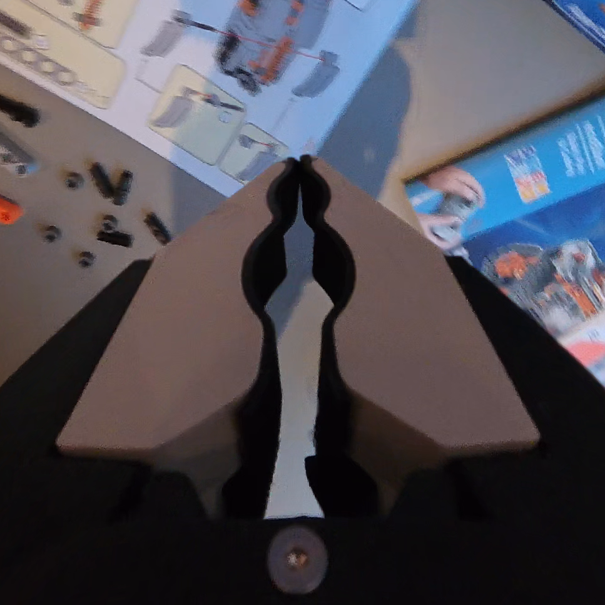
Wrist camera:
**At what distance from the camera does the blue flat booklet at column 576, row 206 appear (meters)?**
around 0.222 metres

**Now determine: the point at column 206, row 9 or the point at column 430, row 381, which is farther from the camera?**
the point at column 206, row 9

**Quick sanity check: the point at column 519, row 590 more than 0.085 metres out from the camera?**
no

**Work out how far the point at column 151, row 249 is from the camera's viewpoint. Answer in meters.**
around 0.255 metres

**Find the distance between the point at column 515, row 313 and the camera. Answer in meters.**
around 0.086 metres

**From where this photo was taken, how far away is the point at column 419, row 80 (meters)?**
around 0.201 metres

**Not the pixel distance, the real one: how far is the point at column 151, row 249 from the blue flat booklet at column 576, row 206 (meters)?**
around 0.204 metres

